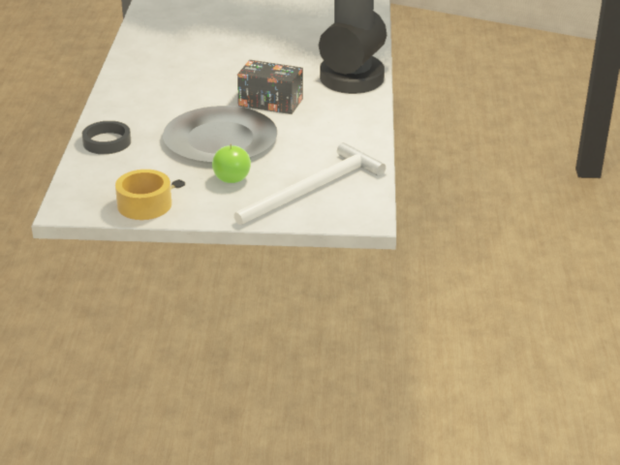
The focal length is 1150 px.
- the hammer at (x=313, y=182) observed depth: 2.15 meters
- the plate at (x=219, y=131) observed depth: 2.34 meters
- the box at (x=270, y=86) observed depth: 2.39 meters
